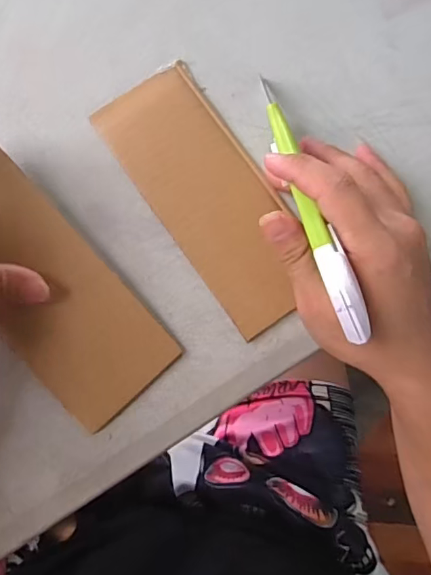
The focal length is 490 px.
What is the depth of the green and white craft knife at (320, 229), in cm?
27.7
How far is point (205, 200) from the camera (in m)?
0.316
